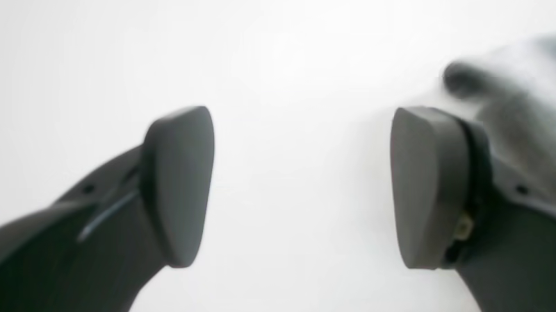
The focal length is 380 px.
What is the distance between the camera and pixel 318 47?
29.0 centimetres

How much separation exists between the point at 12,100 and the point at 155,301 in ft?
0.644

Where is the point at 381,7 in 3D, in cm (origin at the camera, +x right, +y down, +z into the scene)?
(8.3, -11.9, 29.4)

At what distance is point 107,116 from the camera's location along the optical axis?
29.2cm

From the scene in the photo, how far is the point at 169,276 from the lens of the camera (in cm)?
24.4

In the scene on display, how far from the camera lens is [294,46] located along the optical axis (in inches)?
11.54

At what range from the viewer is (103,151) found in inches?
11.09

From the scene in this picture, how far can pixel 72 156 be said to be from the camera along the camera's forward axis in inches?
11.18

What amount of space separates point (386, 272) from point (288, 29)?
0.195 metres

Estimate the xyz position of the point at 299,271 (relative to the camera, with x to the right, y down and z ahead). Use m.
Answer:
(0.014, 0.071, 0.233)

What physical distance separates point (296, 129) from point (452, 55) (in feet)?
0.422

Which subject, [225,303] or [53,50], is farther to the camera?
[53,50]

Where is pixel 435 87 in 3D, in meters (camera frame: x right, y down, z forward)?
(0.114, -0.050, 0.262)

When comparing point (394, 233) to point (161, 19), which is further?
point (161, 19)

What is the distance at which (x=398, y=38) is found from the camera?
282 millimetres

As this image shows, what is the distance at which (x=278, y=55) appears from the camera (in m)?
0.292

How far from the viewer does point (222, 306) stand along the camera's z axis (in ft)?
0.763

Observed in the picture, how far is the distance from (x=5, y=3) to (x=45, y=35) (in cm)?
6.0

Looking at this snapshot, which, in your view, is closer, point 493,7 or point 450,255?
point 450,255

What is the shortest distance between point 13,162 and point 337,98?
0.780 feet

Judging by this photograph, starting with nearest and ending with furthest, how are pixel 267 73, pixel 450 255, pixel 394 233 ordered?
pixel 450 255 < pixel 394 233 < pixel 267 73

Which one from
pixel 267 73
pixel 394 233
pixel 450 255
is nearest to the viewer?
pixel 450 255
